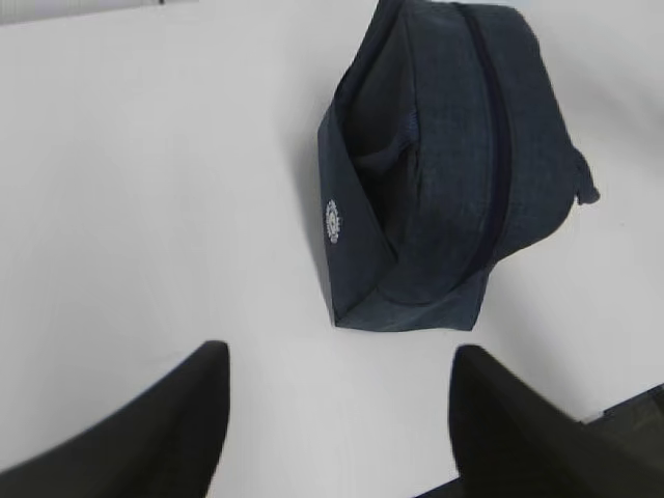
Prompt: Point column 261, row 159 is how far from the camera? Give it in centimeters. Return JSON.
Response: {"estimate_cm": 52.6}

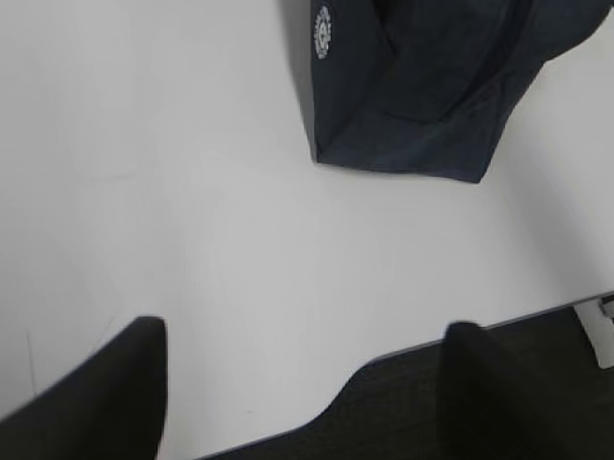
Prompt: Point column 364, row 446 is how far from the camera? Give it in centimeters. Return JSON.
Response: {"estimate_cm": 118.0}

